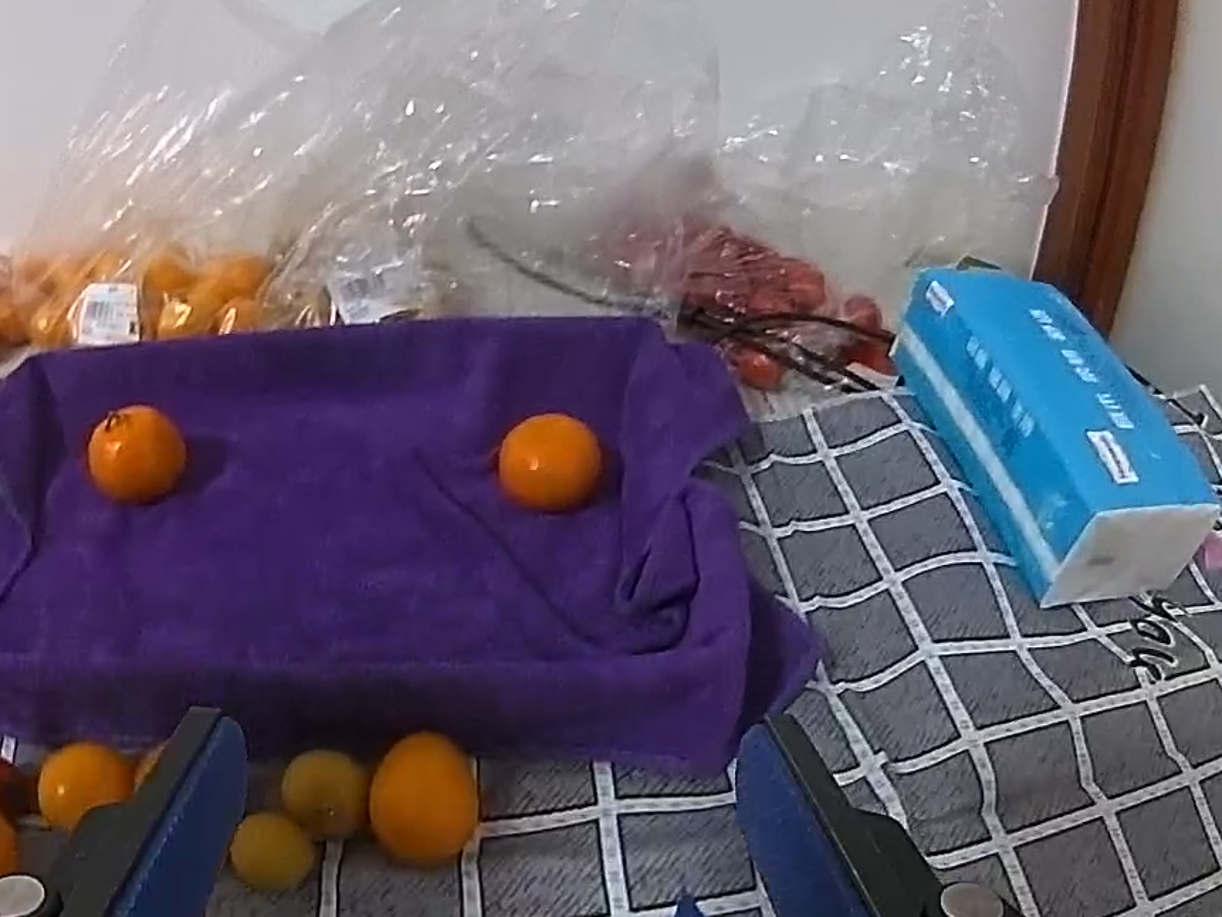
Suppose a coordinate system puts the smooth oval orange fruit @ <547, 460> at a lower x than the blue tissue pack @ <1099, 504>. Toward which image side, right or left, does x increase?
right
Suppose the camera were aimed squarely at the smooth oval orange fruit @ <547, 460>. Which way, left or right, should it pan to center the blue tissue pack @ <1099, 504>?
right
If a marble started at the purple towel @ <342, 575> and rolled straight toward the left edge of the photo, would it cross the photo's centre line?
no
